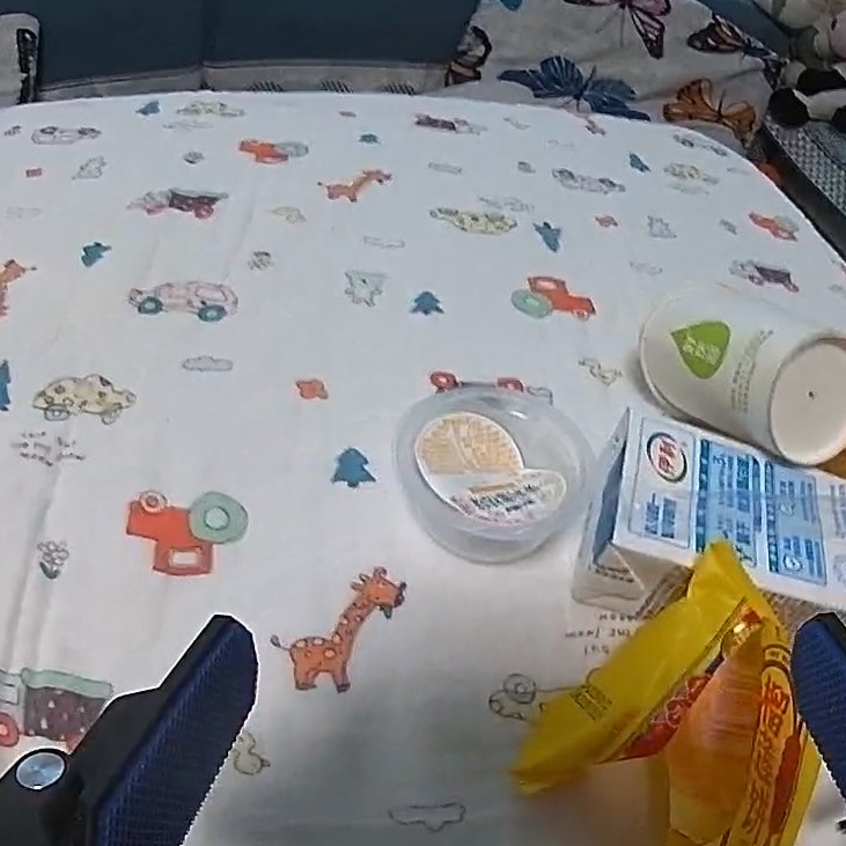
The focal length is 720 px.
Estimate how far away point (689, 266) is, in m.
0.437
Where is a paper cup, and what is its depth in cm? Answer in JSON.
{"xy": [766, 379], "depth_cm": 25.0}
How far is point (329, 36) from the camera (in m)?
1.072
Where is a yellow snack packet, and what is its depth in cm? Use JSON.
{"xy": [696, 688], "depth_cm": 19.3}
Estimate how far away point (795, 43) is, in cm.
128.4
